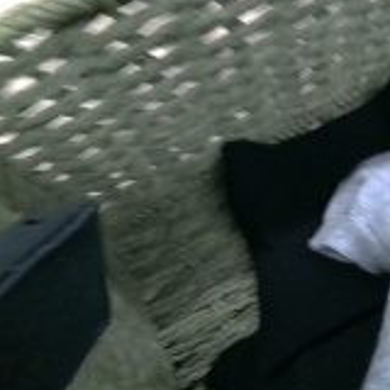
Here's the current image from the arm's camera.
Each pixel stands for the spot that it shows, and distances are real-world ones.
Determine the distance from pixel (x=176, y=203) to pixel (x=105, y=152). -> Approximately 5 centimeters.
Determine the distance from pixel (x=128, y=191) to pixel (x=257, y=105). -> Approximately 6 centimeters.
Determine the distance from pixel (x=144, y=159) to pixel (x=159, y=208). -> Approximately 4 centimeters.
